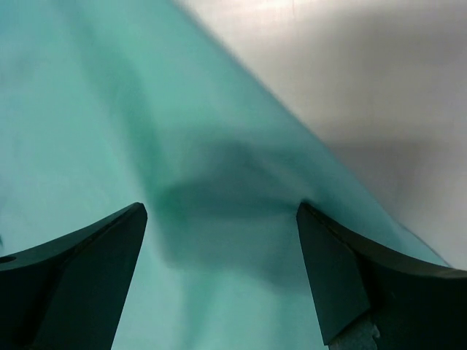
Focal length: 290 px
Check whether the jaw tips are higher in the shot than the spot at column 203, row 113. no
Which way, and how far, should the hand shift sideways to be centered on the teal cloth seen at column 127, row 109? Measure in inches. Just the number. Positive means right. -2.0
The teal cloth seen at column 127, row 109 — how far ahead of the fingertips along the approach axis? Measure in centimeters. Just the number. 4.4
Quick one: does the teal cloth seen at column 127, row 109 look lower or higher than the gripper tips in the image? higher
